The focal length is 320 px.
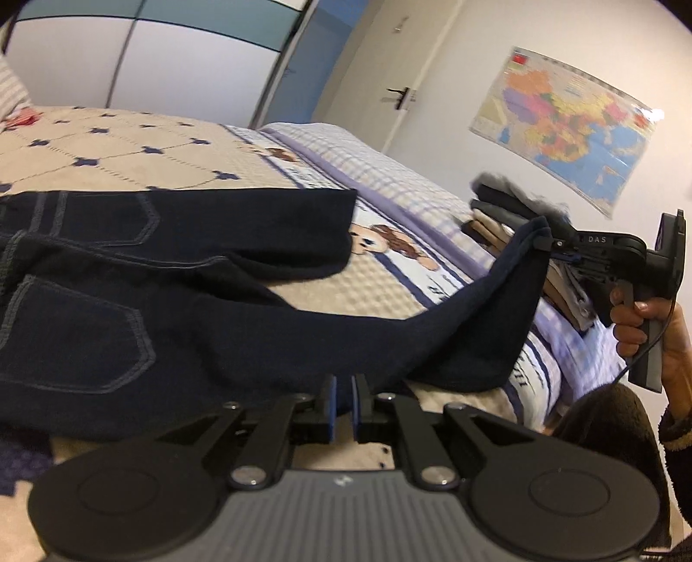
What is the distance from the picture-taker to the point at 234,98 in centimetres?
143.0

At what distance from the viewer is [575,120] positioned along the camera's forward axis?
1.166 m

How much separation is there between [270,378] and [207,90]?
1729mm

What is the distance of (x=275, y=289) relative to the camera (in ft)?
1.116

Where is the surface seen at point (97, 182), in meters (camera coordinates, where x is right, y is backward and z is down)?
(-0.384, -0.369, -0.191)

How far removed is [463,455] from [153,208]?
373mm

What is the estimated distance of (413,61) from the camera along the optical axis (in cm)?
170.2

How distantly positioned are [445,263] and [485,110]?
1537 millimetres

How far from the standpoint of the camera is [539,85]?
1.264 m

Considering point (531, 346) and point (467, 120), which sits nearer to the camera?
point (531, 346)

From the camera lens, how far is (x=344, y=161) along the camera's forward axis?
3.190 ft

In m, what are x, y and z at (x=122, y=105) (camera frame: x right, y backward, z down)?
(-1.089, -1.086, -0.985)

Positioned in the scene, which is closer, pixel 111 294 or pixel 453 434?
pixel 453 434

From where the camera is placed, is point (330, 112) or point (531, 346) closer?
point (531, 346)

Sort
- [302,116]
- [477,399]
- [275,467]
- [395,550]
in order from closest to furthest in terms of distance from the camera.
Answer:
[395,550]
[275,467]
[477,399]
[302,116]

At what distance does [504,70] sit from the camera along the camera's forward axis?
1386mm

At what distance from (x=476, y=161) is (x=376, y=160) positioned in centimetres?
89.7

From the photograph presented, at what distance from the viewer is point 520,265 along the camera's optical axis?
29.6 centimetres

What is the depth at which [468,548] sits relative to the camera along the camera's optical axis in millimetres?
38

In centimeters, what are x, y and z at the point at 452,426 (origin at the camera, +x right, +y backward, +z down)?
(3.1, -8.3, 3.4)

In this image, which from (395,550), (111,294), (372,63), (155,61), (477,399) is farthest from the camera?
(372,63)

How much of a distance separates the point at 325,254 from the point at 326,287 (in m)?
0.045

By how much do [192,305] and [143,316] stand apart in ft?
0.140
